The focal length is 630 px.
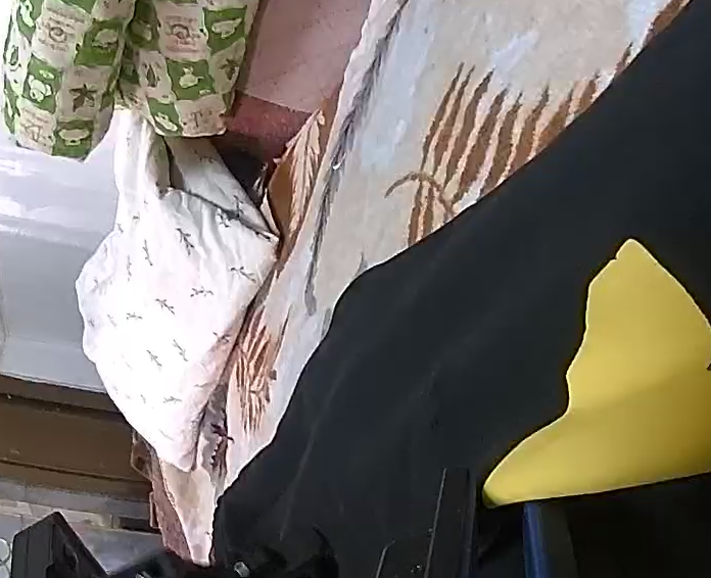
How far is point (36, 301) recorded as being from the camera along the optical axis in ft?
4.02

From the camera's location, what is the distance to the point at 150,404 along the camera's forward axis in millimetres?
697

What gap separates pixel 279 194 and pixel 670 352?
0.50m

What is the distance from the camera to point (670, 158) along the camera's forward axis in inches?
4.37

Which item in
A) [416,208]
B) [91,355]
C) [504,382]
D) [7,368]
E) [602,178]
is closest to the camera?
[602,178]

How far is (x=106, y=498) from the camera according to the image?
120.2cm

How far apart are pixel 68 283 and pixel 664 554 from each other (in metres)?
1.28

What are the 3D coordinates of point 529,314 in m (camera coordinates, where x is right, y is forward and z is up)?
(0.043, 0.152, -0.006)

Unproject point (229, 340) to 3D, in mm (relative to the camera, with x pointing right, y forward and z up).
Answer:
(-125, 610, -49)

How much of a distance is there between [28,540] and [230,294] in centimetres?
33.5

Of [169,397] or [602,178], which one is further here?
[169,397]

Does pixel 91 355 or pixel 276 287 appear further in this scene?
pixel 91 355

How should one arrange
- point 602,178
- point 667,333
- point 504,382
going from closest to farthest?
point 667,333 < point 602,178 < point 504,382

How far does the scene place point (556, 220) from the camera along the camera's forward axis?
14.7 centimetres

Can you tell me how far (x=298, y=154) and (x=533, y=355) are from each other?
445 mm

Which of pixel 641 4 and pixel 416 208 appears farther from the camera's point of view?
pixel 416 208

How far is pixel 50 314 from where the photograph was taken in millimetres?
1260

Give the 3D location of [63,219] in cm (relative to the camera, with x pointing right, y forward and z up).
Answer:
(-54.7, 107.4, 13.2)

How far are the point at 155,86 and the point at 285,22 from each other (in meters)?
0.12

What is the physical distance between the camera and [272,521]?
1.098 ft

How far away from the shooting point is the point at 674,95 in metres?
0.11

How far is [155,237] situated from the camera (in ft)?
1.93

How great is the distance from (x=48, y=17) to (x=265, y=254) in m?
0.28
